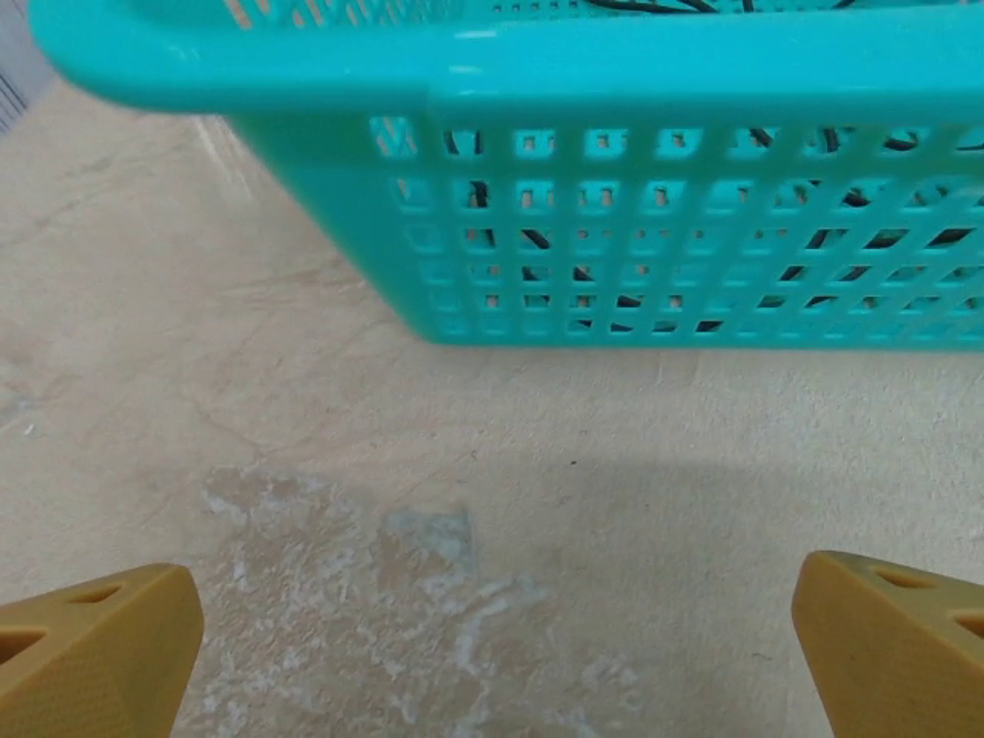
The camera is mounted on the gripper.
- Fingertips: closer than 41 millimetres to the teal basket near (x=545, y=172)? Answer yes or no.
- no
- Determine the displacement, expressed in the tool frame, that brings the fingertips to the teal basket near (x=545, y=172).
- right: 8 millimetres, up: 58 millimetres and forward: 28 millimetres
